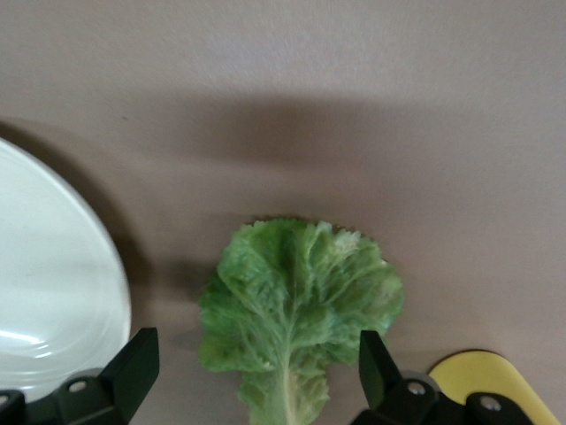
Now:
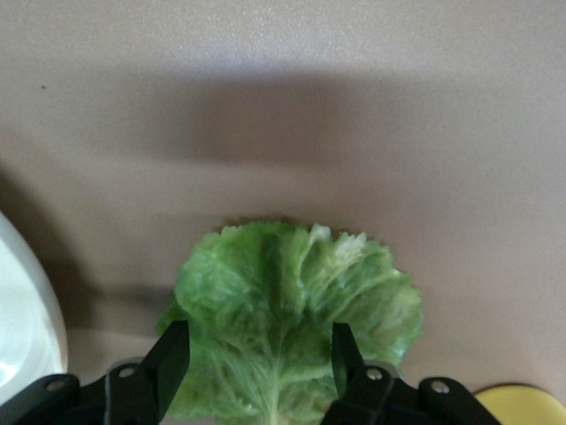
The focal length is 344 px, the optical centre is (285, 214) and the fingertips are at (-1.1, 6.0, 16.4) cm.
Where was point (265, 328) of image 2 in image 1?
[282, 301]
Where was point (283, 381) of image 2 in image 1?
[294, 345]
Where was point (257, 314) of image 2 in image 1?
[276, 290]
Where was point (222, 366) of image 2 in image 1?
[247, 333]
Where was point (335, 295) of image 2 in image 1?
[336, 279]
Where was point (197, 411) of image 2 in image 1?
[227, 366]
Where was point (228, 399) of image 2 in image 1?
[251, 357]
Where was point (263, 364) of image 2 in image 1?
[279, 331]
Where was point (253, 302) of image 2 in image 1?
[273, 280]
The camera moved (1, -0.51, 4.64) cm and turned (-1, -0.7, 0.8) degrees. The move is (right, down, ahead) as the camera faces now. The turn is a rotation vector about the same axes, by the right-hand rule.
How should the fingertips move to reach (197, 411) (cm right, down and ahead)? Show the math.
Same point in image 1: (227, 366)
Lens distortion: small
Corrected for the turn = (227, 366) rotated by (1, 0.7, -0.8) degrees = (234, 359)
Disparity in y = 359 − 411 = -52 px
Pixels from centre = 359 − 214 = 145 px
Depth = (focal length × move down − pixels from centre × move ahead) ÷ disparity = (344 × (-0.51) − 145 × 4.64) ÷ (-52) = (-175.44 − 672.8) ÷ (-52) = -848.24 ÷ (-52) = 16.3 cm
Right of the camera ≈ -4.2 cm
Down from the camera ≈ 9.5 cm
From the fingertips = (right, down, depth) − fingertips = (-4.2, 9.5, 16.3) − (-1.1, 6.0, 16.4) = (-3.1, 3.5, -0.1) cm
Is that point where the fingertips would close? no
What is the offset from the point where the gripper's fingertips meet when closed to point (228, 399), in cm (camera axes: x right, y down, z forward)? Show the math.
Same point in image 1: (251, 357)
Lens distortion: small
Corrected for the turn = (251, 357) rotated by (1, 0.7, -0.8) degrees = (257, 350)
Disparity in y = 350 − 399 = -49 px
Pixels from centre = 350 − 214 = 136 px
Depth = (focal length × move down − pixels from centre × move ahead) ÷ disparity = (344 × (-0.51) − 136 × 4.64) ÷ (-49) = (-175.44 − 631.04) ÷ (-49) = -806.48 ÷ (-49) = 16.5 cm
Right of the camera ≈ -2.7 cm
Down from the camera ≈ 9.1 cm
From the fingertips = (right, down, depth) − fingertips = (-2.7, 9.1, 16.5) − (-1.1, 6.0, 16.4) = (-1.6, 3.1, 0.1) cm
Is that point where the fingertips would close? no
